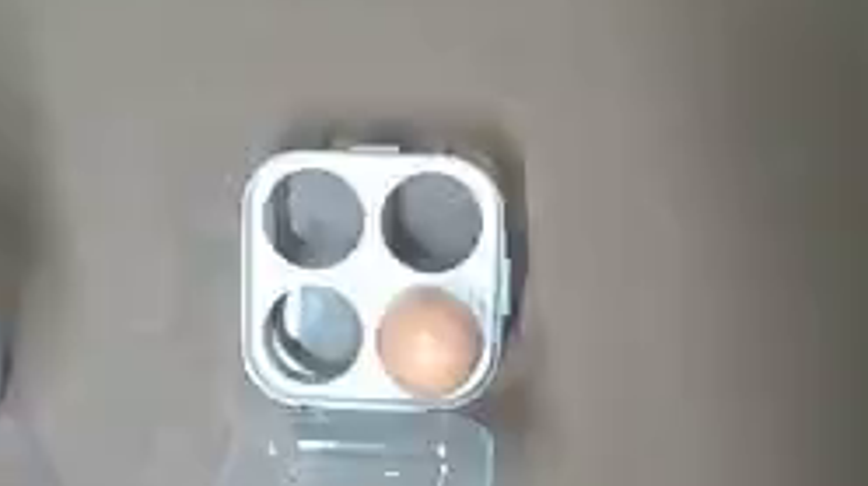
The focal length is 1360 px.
Prompt: i wonder if the egg carton @ (348, 225) is wider than 2 inches
Reply YES or NO.
Response: YES

Prompt: Does the brown egg @ (432, 337) surpass 4 inches in width? Reply YES or NO.
Response: NO

Prompt: How far off is the egg carton @ (348, 225) from whoever took this picture? Answer in inches.
Response: 21.8 inches

